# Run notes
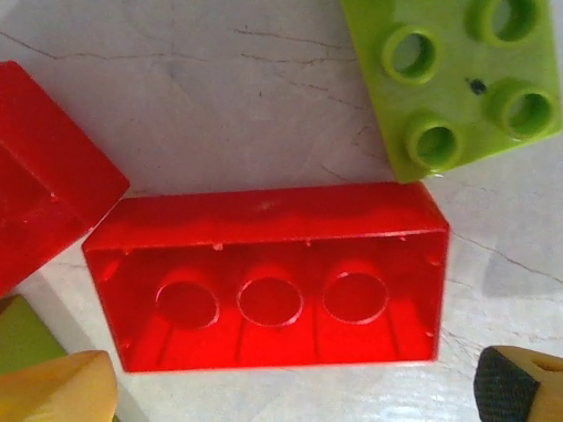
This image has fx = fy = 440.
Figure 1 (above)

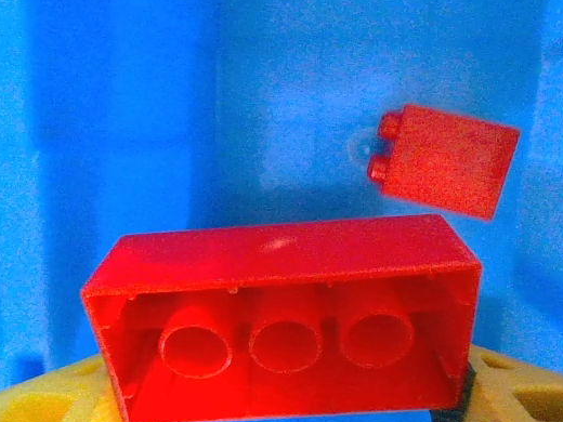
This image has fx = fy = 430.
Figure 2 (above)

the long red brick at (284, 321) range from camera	0.067 m
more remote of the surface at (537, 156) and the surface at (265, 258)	The surface at (537, 156)
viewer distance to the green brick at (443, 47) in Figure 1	0.071 m
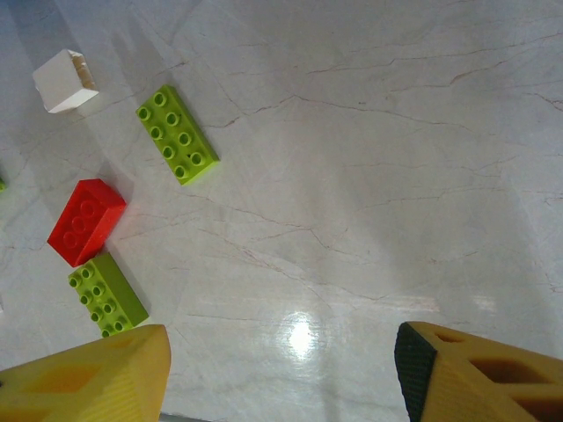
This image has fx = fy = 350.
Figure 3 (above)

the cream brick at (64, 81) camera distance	0.249 m
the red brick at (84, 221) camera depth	0.257 m
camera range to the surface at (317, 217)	0.228 m
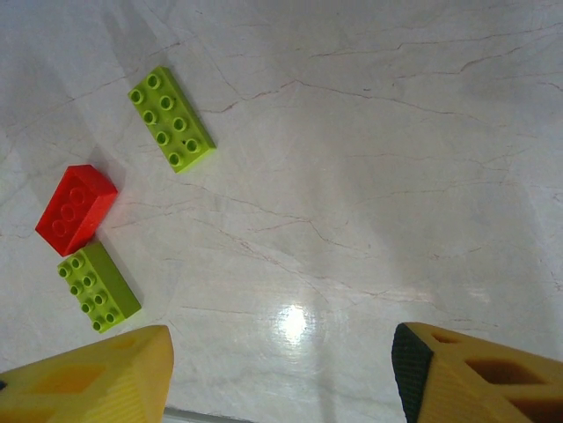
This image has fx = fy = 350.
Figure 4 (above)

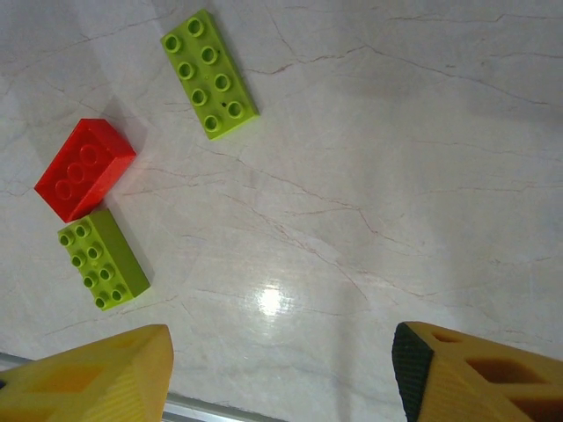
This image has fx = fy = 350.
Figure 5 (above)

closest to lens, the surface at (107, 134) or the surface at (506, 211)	The surface at (506, 211)
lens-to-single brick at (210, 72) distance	0.190 m
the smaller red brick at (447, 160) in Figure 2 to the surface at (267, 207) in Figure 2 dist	0.077 m
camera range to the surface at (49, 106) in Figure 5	0.233 m
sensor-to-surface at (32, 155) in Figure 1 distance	0.071 m
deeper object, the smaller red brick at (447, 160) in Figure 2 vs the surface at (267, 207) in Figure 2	The surface at (267, 207) in Figure 2
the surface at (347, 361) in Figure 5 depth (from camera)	0.222 m
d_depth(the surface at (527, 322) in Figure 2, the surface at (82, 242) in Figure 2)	0.069 m
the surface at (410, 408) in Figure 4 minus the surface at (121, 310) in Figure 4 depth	-0.174 m
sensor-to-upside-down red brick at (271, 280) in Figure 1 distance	0.081 m
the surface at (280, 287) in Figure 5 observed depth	0.222 m
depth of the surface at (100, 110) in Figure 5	0.224 m
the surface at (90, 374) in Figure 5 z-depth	0.069 m
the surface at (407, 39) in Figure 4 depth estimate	0.186 m
